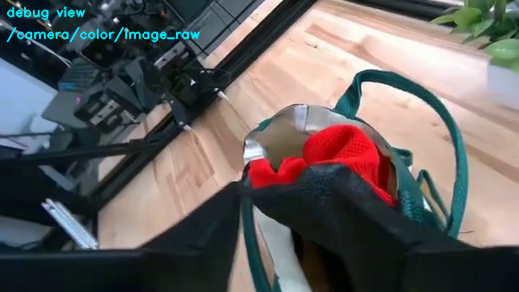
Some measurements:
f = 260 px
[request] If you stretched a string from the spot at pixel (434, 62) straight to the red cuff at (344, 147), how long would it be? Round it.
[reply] The distance separating the spot at pixel (434, 62) and the red cuff at (344, 147) is roughly 29 cm.
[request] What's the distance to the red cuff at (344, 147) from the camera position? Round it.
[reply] The red cuff at (344, 147) is at a depth of 16 cm.
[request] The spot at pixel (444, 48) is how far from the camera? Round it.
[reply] Seen from the camera, the spot at pixel (444, 48) lies at a depth of 36 cm.
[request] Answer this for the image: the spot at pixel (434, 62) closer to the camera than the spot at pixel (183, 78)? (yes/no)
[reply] yes
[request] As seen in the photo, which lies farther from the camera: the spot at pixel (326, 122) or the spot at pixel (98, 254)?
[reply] From the camera's viewpoint, the farther of the spot at pixel (326, 122) and the spot at pixel (98, 254) is the spot at pixel (326, 122).
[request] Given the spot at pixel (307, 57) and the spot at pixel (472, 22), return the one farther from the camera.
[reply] Out of the spot at pixel (307, 57) and the spot at pixel (472, 22), the one further from the camera is the spot at pixel (307, 57).
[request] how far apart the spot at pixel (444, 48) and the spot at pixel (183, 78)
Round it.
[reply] A string stretched from the spot at pixel (444, 48) to the spot at pixel (183, 78) would measure 48 cm.
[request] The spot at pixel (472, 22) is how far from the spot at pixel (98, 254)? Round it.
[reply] distance from the spot at pixel (98, 254) to the spot at pixel (472, 22) is roughly 29 cm
